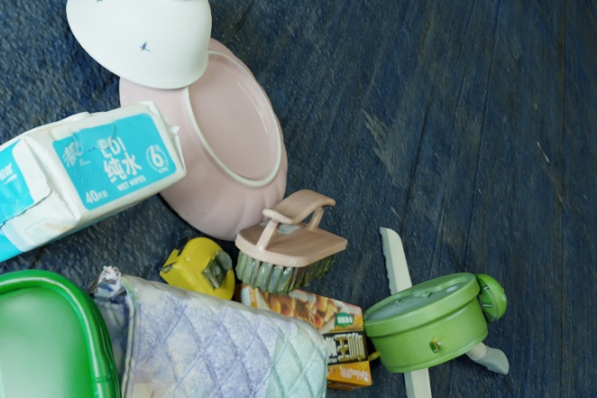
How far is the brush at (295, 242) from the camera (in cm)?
65.8
